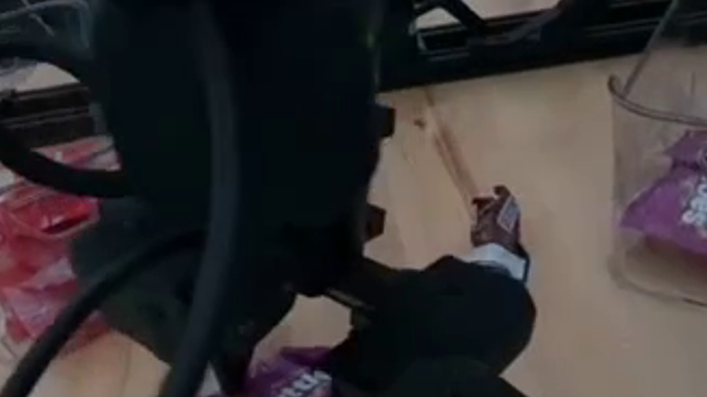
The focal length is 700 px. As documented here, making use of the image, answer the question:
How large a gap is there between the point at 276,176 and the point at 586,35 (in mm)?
487

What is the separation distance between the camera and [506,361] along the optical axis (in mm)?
229

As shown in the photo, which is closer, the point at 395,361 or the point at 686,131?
the point at 395,361

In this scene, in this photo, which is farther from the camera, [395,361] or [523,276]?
[523,276]

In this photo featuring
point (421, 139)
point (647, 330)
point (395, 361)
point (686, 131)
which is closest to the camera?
point (395, 361)

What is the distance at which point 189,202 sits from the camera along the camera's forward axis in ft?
0.536

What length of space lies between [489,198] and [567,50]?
0.758ft

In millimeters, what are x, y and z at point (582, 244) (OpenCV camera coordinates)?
(129, 26, 392)

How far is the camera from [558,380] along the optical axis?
0.314m

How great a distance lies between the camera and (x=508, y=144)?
0.492 meters

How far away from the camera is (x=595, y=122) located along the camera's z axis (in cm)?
50.0

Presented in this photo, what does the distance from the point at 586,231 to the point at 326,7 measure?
0.975ft

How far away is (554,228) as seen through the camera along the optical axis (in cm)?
40.7

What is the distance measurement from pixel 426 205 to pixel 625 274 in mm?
130

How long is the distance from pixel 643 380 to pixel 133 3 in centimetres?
26.8

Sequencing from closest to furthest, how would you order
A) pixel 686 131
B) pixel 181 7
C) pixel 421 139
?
pixel 181 7 → pixel 686 131 → pixel 421 139

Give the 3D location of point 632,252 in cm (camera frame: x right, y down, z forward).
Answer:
(14.8, 2.9, 36.8)

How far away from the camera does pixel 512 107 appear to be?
0.532 metres

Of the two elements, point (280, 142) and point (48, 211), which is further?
point (48, 211)

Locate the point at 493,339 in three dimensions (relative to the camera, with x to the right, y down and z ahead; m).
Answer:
(0.046, 0.046, 0.226)

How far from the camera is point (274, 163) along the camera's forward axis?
0.513ft

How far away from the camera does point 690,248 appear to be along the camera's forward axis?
347 millimetres

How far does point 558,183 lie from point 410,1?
0.650 ft
